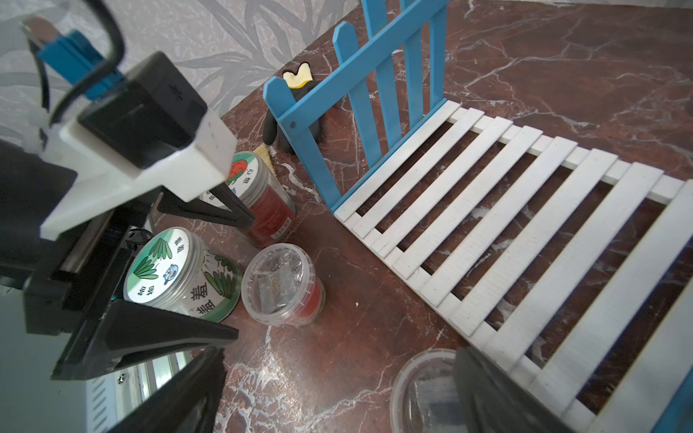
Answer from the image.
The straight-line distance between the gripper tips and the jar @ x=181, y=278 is 205mm.
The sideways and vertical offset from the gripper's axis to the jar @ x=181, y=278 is 152mm to the left and 65mm down.
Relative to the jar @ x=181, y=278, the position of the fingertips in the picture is lower.
